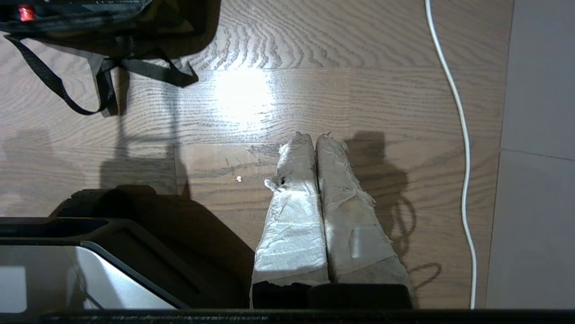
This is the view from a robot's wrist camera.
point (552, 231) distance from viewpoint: 0.423 meters.
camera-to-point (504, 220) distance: 0.524 meters.
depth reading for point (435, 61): 0.507 meters.
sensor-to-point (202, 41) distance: 0.510 meters.
